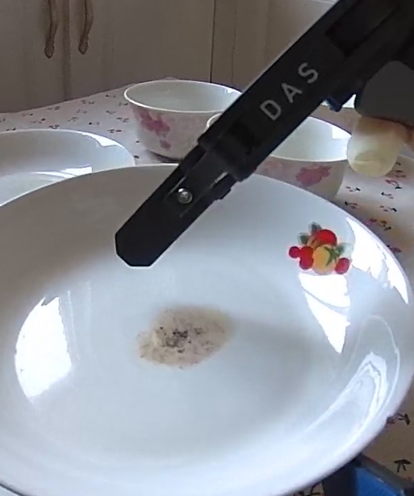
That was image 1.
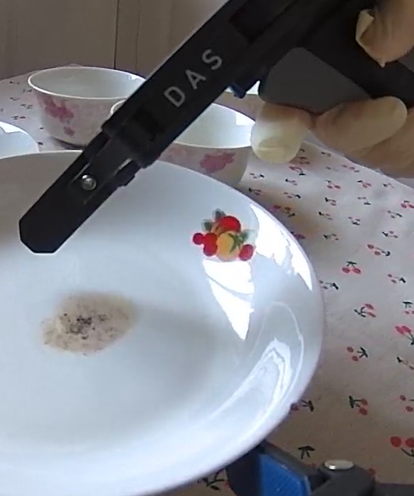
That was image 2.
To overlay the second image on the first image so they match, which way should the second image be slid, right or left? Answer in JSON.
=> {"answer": "right"}
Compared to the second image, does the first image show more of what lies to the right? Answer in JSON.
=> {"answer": "no"}
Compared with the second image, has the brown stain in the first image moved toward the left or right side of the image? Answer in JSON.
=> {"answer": "right"}
